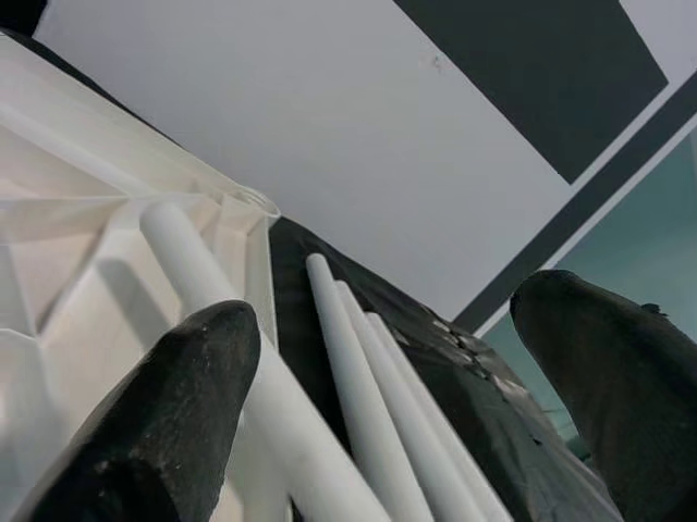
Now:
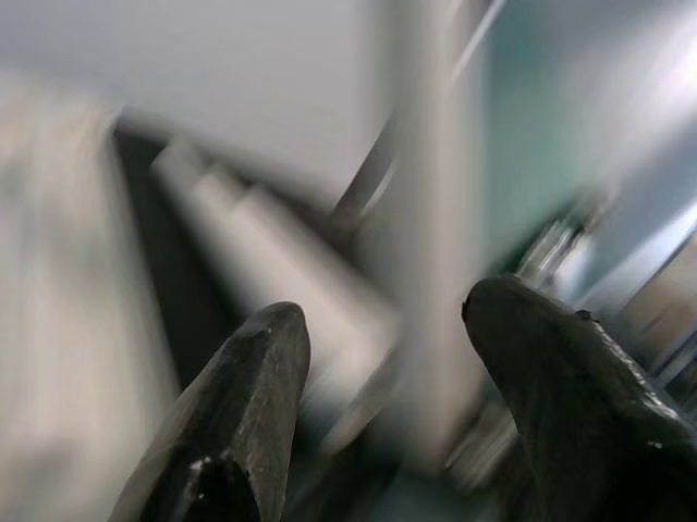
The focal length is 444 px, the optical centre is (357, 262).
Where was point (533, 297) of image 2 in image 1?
on the gripper
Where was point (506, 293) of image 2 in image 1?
on the gripper
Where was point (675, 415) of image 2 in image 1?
on the gripper
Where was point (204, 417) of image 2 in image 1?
on the gripper
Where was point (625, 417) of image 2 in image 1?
on the gripper
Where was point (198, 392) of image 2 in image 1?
on the gripper
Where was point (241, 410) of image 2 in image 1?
on the gripper
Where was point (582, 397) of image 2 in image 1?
on the gripper
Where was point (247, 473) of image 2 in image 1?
on the gripper
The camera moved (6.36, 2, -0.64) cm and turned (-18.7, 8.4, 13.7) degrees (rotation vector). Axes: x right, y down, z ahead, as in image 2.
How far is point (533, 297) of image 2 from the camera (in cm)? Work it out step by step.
Same point in image 1: it moves with the camera, so can't triangulate
Depth ≈ 8.3 cm
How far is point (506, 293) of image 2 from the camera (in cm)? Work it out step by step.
Same point in image 1: it moves with the camera, so can't triangulate
Depth ≈ 8.7 cm
